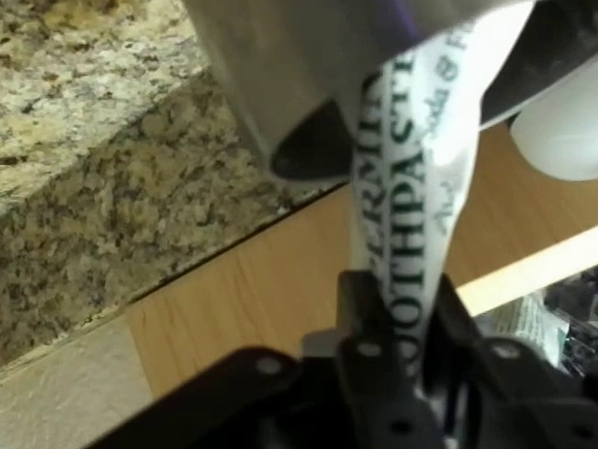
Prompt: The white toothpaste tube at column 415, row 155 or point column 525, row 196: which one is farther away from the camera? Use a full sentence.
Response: Between point column 525, row 196 and the white toothpaste tube at column 415, row 155, the one that lies farther from the camera is point column 525, row 196.

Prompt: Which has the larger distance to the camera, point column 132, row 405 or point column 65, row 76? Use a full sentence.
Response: Of point column 132, row 405 and point column 65, row 76, the camera is farther from point column 132, row 405.

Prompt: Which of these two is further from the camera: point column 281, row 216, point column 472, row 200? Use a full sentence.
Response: Of the pair point column 281, row 216 and point column 472, row 200, the one farther out is point column 281, row 216.

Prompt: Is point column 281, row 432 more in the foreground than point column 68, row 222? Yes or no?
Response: Yes

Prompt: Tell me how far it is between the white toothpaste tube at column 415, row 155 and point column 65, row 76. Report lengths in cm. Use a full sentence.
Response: A string stretched from the white toothpaste tube at column 415, row 155 to point column 65, row 76 would measure 20.8 centimeters.

